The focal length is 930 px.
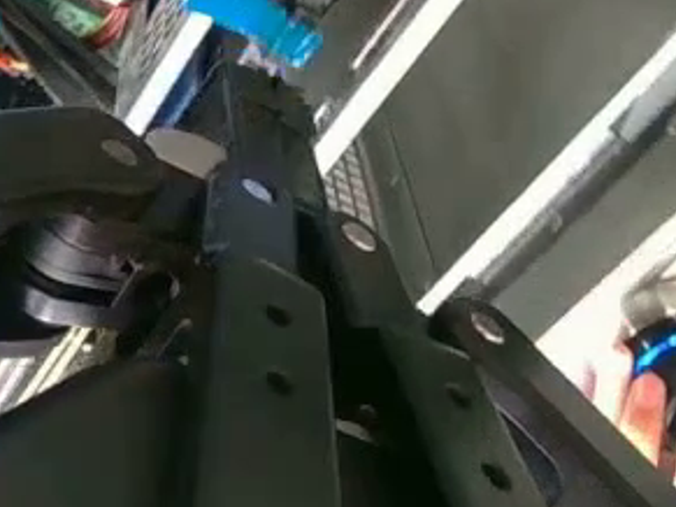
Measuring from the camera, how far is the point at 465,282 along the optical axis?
0.218m

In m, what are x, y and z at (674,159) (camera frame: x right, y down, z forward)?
(0.066, -0.019, 0.195)

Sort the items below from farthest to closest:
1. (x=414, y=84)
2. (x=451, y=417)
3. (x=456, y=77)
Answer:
(x=414, y=84) > (x=456, y=77) > (x=451, y=417)

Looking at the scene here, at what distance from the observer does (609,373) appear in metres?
0.463

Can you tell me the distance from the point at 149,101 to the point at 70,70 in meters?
0.079

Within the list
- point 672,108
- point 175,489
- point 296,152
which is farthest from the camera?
point 672,108

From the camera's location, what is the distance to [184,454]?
0.074 m

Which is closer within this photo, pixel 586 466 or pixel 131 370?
pixel 131 370

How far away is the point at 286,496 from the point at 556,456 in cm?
4.8

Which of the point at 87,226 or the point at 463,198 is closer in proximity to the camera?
the point at 87,226

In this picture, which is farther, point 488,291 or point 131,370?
point 488,291

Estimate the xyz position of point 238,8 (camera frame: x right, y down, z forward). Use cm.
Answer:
(-2.0, -4.9, 18.0)

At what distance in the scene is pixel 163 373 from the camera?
0.086 meters

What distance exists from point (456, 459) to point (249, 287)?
2.5 cm

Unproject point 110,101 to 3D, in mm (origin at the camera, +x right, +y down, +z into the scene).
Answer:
(-69, -46, 273)

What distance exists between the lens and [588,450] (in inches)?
4.29

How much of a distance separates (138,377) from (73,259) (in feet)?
0.087

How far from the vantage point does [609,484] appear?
10.7cm

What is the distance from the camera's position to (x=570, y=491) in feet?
0.360

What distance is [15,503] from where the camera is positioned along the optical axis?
0.216ft

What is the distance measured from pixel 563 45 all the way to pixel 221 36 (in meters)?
0.099

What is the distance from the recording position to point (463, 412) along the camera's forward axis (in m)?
0.096

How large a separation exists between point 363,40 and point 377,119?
14.5cm
